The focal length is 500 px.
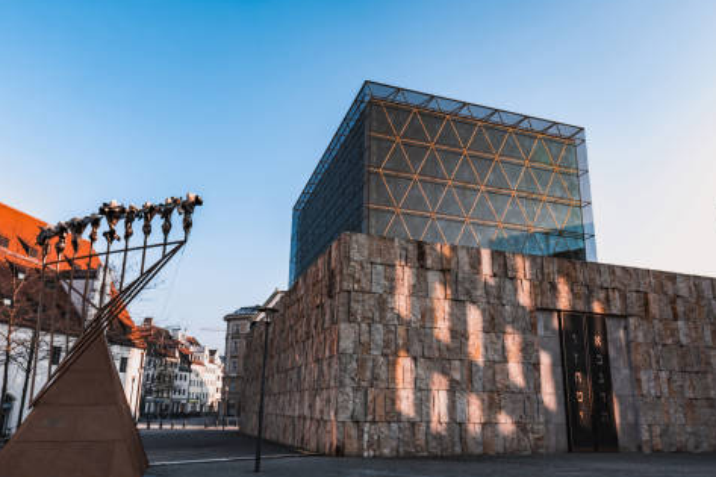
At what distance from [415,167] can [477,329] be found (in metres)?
22.1

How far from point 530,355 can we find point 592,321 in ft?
12.9

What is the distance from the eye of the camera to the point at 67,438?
10.4 m

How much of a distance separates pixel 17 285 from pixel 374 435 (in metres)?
18.2

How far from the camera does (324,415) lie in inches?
741

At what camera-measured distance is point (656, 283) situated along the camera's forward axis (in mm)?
24071

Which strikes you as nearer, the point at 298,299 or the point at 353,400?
the point at 353,400

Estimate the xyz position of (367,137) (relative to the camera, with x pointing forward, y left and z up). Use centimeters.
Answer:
(3995, -75, 797)

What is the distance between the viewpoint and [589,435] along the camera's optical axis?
20.9m

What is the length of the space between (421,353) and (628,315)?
35.6ft

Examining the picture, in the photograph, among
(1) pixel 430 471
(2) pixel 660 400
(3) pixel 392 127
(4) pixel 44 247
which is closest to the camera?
(1) pixel 430 471

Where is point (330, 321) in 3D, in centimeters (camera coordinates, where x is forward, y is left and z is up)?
(1977, 107, -331)

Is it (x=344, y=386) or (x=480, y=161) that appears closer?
(x=344, y=386)

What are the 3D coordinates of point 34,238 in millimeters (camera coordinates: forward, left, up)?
(42544, 27186, -34)

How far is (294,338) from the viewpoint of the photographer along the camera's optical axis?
25123mm

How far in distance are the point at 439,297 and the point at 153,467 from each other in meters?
12.0

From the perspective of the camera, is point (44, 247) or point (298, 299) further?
point (298, 299)

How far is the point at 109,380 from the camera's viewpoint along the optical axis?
11371 mm

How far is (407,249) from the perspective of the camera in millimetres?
20694

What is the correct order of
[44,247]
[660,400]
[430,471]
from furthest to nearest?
1. [660,400]
2. [44,247]
3. [430,471]

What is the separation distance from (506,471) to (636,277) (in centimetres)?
1458

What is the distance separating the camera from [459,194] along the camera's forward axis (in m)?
41.1

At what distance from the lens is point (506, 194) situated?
1674 inches
